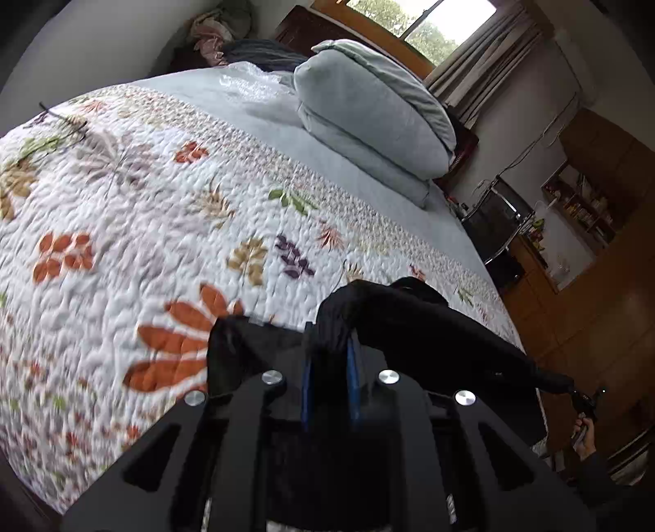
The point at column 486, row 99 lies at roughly 140.4 centimeters from the camera.
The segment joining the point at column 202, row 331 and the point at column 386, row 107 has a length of 90.3 centimeters.
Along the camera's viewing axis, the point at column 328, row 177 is 69.9 centimeters out.
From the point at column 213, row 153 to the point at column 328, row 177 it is 35.9 centimeters.
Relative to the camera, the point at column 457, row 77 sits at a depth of 131.3 centimeters.
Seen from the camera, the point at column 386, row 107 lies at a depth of 75.8 centimeters.
